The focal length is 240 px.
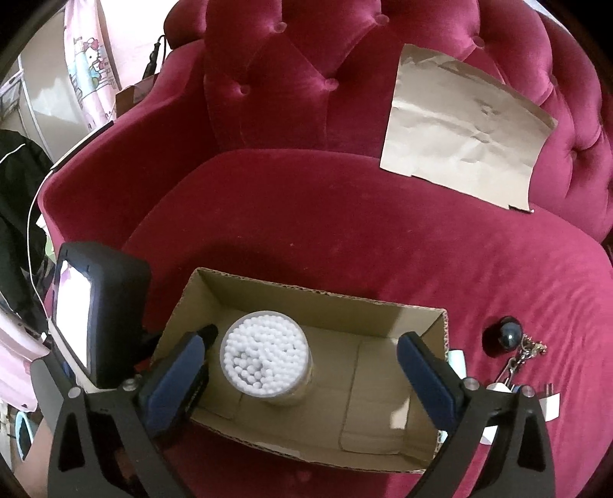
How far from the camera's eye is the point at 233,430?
0.452 feet

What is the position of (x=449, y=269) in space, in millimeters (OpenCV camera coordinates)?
(171, 5, 238)

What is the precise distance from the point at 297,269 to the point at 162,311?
0.17m

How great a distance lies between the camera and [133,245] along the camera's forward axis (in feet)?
1.05

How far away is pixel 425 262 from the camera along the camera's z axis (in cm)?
24.7

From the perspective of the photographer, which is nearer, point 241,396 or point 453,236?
point 241,396

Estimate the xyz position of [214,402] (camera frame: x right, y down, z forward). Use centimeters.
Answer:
(-8.3, 12.8, 18.2)

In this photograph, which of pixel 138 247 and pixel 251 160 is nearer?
pixel 138 247

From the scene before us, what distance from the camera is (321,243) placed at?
0.914ft

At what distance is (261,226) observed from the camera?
1.000 feet

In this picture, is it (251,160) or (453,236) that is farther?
(251,160)

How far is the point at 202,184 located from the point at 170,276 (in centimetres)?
20.3

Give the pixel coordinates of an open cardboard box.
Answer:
(381, 306)

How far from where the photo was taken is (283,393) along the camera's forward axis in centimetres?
12.0

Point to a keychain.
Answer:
(512, 333)

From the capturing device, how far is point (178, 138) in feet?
1.27

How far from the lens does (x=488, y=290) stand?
215 mm

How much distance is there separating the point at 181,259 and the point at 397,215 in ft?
0.97

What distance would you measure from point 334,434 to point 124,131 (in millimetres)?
517
